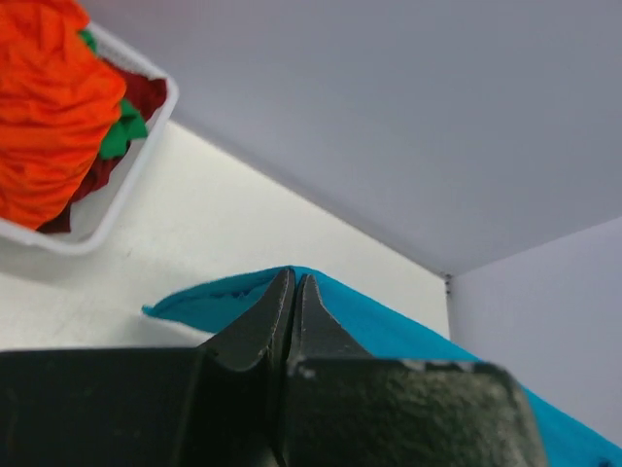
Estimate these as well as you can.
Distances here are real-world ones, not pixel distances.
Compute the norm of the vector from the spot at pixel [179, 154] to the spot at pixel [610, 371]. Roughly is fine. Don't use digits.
Nine hundred fifty-two millimetres.
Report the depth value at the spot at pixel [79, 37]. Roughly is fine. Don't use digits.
Four hundred ninety-seven millimetres.
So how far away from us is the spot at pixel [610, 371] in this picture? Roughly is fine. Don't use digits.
Seven hundred sixty-five millimetres.
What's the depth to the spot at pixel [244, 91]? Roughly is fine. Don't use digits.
Six hundred sixty-two millimetres.
